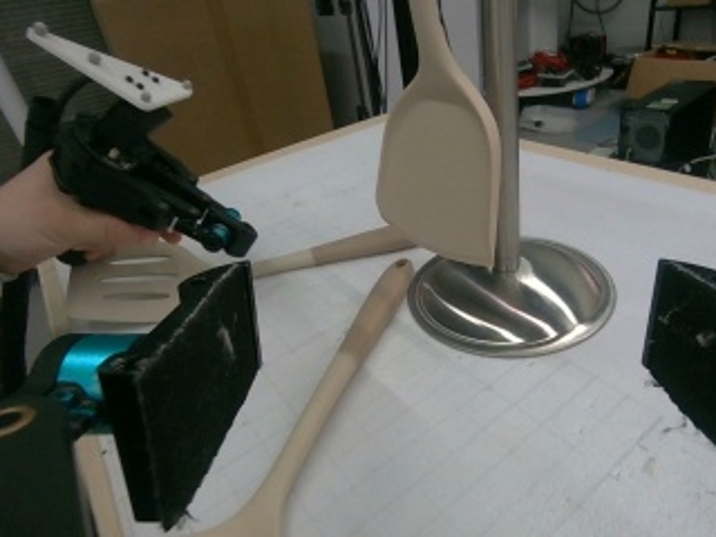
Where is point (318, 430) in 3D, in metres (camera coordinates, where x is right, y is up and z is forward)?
(-0.020, -0.087, 0.264)

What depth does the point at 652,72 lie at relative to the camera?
2.258 m

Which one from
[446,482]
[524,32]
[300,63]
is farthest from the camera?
[524,32]

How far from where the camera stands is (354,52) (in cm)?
213.4

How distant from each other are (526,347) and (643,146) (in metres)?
1.556

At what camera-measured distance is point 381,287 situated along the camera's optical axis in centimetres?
35.6

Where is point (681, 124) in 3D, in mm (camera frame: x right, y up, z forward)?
(1039, 465, 1465)

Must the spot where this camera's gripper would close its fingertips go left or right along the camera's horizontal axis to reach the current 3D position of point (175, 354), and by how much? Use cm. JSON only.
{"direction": "left", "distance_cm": 4.4}

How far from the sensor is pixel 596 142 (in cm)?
222.8

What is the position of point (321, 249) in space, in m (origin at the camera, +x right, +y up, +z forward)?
(-0.031, 0.017, 0.429)

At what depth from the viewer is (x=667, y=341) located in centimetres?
8.5

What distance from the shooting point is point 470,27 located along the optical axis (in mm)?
2338

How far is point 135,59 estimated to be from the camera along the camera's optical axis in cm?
174.1

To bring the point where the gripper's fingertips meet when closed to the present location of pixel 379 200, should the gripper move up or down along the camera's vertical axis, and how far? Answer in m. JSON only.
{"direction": "up", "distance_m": 0.050}

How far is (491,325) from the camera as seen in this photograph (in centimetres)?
31.4

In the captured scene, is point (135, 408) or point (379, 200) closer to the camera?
point (135, 408)

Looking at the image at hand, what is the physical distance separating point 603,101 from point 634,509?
303.8cm

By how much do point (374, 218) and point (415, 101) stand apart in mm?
225

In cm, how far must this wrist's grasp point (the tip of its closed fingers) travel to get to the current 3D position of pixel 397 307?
24.0

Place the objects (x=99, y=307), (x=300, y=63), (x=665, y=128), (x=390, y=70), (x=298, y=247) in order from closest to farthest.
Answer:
1. (x=99, y=307)
2. (x=298, y=247)
3. (x=665, y=128)
4. (x=390, y=70)
5. (x=300, y=63)

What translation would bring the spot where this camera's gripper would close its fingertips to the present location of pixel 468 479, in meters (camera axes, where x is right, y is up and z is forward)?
(0.035, -0.097, 0.121)

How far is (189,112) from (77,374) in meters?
1.995

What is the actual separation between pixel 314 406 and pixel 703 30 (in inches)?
129.41

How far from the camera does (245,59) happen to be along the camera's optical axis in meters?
1.888

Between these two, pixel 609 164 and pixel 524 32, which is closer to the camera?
pixel 609 164

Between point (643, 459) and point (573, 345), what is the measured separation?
0.273 feet

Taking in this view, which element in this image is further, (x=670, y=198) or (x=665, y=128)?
(x=665, y=128)
